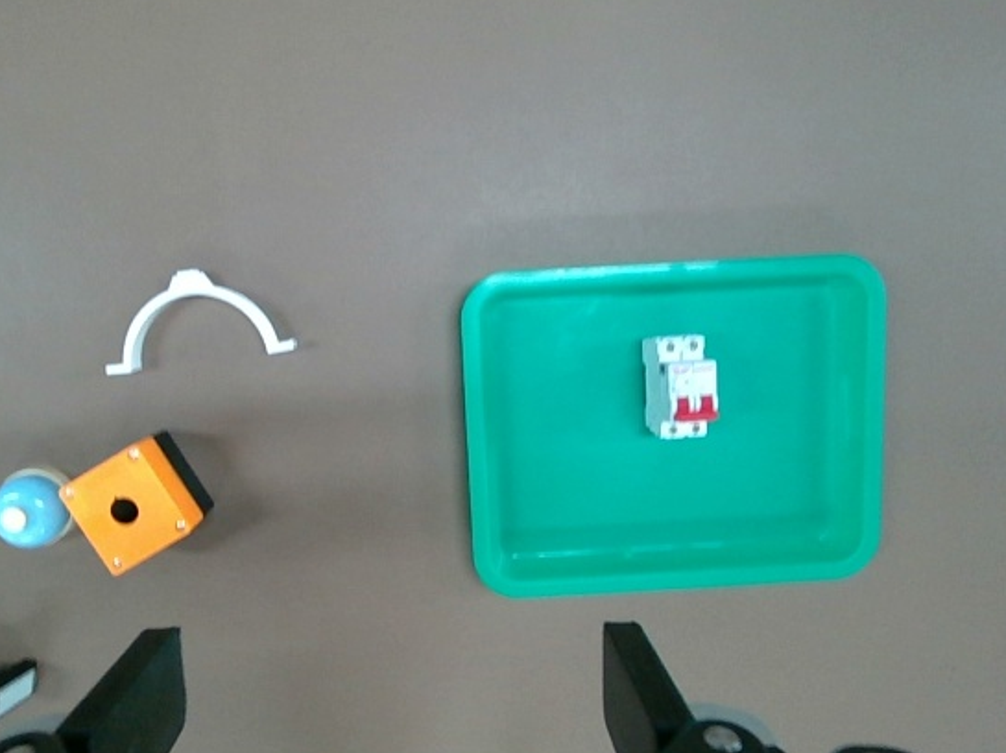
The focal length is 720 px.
1. Determine the physical width of the green tray @ (589, 504). (Unit: inches) Digits only.
13.1
2. i need the depth for the white curved clamp @ (191, 283)
(Unit: inches) Digits only.
22.2
